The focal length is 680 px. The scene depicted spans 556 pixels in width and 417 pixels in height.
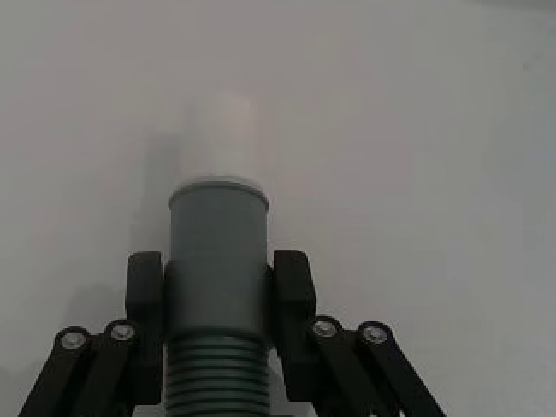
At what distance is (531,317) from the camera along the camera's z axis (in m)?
0.16

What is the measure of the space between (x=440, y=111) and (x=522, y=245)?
1.63 inches

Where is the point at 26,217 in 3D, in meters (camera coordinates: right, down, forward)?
(-0.059, 0.002, 0.152)

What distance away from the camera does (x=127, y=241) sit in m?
0.16

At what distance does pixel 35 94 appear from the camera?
167 millimetres

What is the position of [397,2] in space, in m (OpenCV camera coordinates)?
(0.035, -0.061, 0.205)

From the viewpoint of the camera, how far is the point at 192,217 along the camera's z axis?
15.6cm

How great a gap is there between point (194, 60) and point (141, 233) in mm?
53

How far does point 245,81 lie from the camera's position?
0.18 meters

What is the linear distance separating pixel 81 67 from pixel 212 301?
73 mm

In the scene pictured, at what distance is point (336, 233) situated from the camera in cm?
16.4

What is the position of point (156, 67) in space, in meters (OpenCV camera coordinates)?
(-0.033, -0.038, 0.178)

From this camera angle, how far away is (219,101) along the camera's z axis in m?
0.17

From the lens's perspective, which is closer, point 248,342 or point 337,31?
point 248,342

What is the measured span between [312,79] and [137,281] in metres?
0.07

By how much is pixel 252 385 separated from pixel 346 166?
60 mm

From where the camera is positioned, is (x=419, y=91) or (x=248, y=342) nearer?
(x=248, y=342)

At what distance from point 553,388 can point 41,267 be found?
11.7 cm

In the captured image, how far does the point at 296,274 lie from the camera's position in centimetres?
15.4

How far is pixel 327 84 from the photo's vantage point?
7.26 inches
